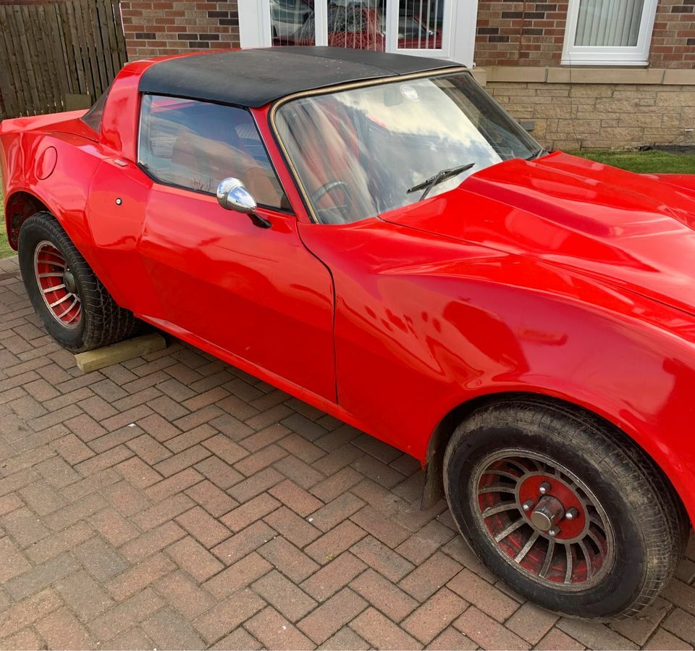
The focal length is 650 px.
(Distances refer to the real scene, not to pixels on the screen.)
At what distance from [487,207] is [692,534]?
1.51 m

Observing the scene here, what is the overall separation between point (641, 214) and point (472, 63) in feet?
19.5

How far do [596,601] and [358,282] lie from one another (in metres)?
1.33

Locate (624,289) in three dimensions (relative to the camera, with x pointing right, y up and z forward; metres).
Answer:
(0.87, 0.11, 2.05)

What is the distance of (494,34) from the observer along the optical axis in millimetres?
7742

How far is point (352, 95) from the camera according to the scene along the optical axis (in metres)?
2.93

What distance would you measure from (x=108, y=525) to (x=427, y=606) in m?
1.34

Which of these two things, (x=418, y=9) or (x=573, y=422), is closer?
(x=573, y=422)

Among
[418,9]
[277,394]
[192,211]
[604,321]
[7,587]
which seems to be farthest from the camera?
[418,9]

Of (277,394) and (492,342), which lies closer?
(492,342)

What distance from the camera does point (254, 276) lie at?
271 centimetres

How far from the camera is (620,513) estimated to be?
1.96 m

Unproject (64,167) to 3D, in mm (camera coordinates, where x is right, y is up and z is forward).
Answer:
(-1574, 876, 3627)

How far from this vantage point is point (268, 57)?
133 inches

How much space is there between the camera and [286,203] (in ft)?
8.79

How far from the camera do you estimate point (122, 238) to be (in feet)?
10.8

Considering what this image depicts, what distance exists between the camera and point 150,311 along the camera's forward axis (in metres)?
3.44

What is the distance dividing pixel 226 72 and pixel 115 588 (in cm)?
229

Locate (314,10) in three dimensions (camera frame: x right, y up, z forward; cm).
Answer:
(-39, 376, 779)

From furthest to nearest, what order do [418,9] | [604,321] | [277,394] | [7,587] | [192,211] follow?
[418,9], [277,394], [192,211], [7,587], [604,321]

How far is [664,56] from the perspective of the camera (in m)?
8.02

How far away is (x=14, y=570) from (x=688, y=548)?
2600 mm

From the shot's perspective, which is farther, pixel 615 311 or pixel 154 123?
pixel 154 123
